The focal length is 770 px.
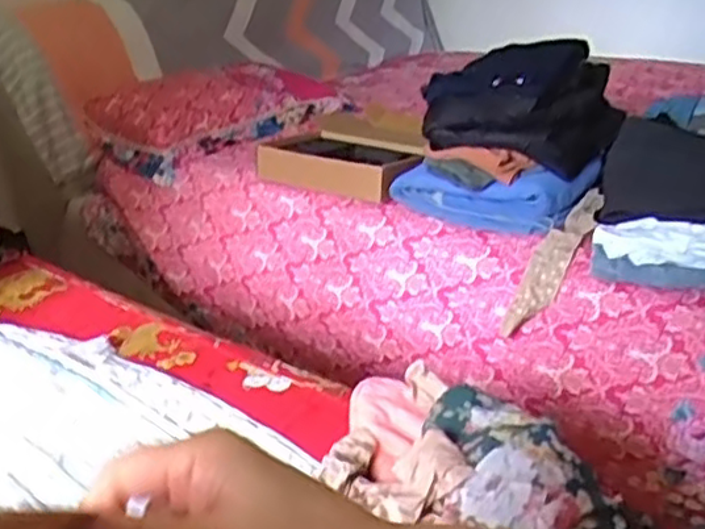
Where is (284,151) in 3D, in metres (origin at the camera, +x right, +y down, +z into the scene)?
(-0.151, -0.251, 1.707)

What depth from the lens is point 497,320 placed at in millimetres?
1410

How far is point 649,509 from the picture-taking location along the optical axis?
4.230ft

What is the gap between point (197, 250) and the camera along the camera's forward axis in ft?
6.18

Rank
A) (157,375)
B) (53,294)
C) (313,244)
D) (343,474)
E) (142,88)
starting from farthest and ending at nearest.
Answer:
(142,88) > (313,244) > (53,294) > (157,375) > (343,474)

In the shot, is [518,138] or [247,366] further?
[518,138]

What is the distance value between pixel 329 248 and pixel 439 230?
0.27 meters

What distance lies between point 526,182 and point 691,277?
35.4cm

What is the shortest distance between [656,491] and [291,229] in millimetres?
912

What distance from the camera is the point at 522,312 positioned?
1377 mm

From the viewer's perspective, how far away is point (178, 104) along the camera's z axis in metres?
2.03

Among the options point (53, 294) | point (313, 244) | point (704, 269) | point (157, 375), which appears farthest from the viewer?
point (313, 244)

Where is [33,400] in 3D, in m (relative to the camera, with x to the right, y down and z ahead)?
(-0.437, 0.186, 1.037)

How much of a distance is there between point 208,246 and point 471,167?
722 mm

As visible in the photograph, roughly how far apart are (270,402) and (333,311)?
597 millimetres

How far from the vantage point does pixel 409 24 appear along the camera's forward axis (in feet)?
9.22

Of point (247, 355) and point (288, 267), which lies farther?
point (288, 267)

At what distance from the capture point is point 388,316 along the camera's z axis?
5.097ft

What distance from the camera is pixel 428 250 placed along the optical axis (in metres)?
1.53

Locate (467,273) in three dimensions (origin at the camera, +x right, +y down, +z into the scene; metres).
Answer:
(0.220, 0.016, 1.478)

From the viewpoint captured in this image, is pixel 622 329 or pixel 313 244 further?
pixel 313 244

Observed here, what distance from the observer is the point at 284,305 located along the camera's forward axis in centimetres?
171.4

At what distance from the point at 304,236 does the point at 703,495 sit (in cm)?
92.8
